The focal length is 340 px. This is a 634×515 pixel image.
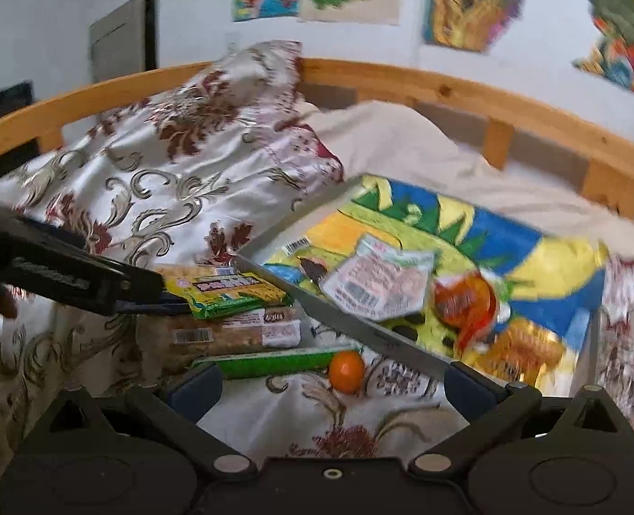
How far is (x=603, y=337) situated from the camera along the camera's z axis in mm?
257

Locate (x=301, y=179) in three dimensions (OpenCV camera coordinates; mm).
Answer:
(-22, -109, 476)

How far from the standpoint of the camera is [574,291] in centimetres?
30.4

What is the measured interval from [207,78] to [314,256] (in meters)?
0.344

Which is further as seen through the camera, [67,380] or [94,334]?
[94,334]

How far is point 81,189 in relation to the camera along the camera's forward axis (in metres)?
0.337

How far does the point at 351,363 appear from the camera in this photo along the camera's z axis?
25.2 centimetres

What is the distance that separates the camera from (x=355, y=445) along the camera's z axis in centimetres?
19.3

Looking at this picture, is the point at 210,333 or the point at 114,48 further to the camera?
the point at 114,48

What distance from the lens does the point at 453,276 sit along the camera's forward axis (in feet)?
0.979

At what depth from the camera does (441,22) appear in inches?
20.05

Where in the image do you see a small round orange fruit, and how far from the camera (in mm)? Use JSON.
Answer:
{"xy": [346, 372], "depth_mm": 248}

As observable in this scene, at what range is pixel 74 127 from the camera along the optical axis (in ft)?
1.508

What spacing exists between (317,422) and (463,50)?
0.645 meters

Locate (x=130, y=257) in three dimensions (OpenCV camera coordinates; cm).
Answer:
(-19.0, -0.3, 31.5)

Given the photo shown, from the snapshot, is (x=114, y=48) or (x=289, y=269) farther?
(x=114, y=48)

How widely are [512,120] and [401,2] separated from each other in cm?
33.0

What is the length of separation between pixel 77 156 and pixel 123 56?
1.145 metres

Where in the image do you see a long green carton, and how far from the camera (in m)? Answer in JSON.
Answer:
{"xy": [279, 363], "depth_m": 0.259}
